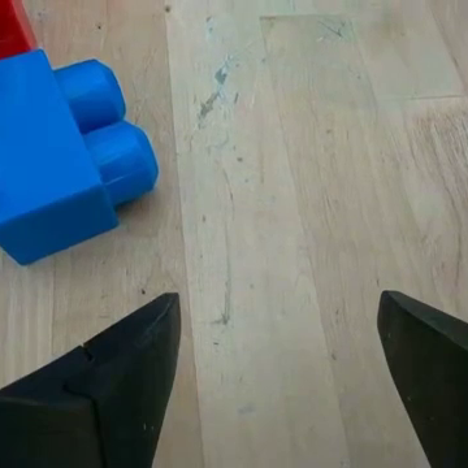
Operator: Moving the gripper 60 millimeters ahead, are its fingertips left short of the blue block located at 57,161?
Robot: Nope.
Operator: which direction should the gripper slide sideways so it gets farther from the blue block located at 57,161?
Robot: Right.
